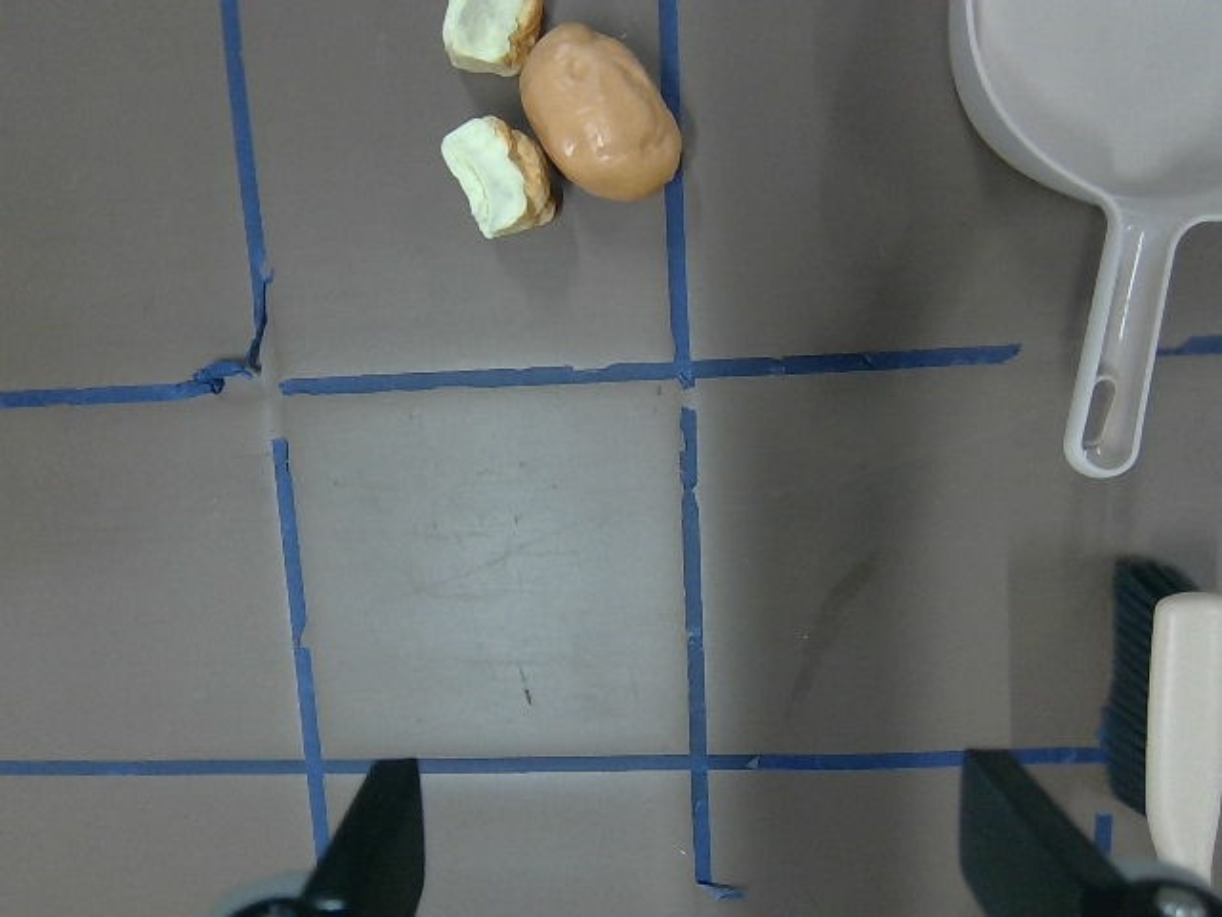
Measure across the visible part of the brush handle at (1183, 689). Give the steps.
Real size: about 14.7 cm
Edge pixels: (1183, 593), (1183, 866)
Size in pixels = 866 - 593 = 273 px
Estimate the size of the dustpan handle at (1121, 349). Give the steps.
Real size: about 12.6 cm
Edge pixels: (1097, 475), (1147, 215)
Size in pixels = sqrt((1147 - 1097)^2 + (475 - 215)^2) = 265 px
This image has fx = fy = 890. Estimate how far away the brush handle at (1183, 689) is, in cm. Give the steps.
Depth = focal length * real size / size in pixels = 890 * 14.7 / 273 = 47.9 cm
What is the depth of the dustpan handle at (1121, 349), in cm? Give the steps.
Depth = focal length * real size / size in pixels = 890 * 12.6 / 265 = 42.3 cm
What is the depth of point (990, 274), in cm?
48.0
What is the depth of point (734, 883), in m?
0.550
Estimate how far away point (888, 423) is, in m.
0.497
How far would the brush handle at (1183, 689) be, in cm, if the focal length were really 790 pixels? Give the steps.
Depth = focal length * real size / size in pixels = 790 * 14.7 / 273 = 42.5 cm
